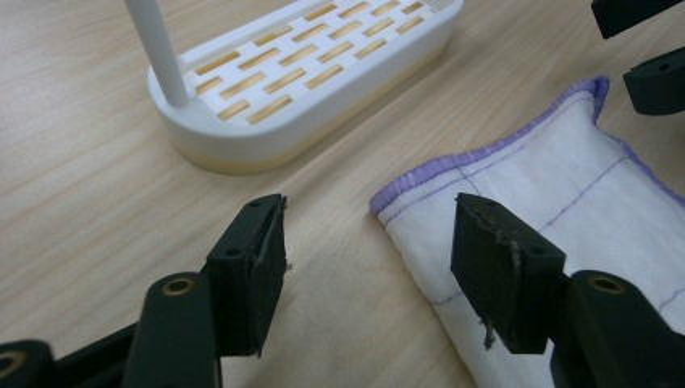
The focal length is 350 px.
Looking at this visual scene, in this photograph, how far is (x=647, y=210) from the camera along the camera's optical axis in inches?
5.49

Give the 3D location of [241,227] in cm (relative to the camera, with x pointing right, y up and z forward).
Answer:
(-2.3, -0.8, 8.1)

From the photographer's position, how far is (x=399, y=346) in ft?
0.381

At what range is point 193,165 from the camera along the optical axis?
14.2 centimetres

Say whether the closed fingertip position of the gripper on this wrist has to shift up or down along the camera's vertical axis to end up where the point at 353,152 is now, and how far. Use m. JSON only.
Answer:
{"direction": "up", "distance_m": 0.026}

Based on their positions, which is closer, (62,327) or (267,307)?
(267,307)

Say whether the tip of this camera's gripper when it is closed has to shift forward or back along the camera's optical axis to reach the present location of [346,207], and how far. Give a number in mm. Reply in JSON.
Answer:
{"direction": "forward", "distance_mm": 26}

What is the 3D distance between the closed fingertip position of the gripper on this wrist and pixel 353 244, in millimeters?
23

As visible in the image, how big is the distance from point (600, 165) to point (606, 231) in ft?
0.098

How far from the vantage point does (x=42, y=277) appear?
11.4cm

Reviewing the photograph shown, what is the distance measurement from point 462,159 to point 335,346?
91 mm

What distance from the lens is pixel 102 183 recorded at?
0.436 ft

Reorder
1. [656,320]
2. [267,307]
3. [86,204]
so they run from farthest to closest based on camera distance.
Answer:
1. [86,204]
2. [267,307]
3. [656,320]

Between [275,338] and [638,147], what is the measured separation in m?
0.195

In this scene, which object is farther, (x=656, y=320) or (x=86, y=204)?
(x=86, y=204)

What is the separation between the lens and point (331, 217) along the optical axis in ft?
0.449

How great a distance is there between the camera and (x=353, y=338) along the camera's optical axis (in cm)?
11.6

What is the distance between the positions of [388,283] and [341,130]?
71mm

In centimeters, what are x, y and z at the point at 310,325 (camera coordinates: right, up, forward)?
(-1.0, -4.4, 11.6)

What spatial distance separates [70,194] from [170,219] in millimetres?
39

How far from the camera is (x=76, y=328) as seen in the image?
10.8 cm

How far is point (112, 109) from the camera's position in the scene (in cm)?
15.1

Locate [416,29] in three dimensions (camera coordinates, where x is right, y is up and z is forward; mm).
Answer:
(34, 76, 162)

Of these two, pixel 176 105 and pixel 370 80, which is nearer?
pixel 176 105

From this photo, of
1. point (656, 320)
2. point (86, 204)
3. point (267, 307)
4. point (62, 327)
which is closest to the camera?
point (656, 320)

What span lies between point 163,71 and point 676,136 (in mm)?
243

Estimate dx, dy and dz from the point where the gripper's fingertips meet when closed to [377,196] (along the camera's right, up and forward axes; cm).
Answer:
(0.4, 0.7, 2.4)
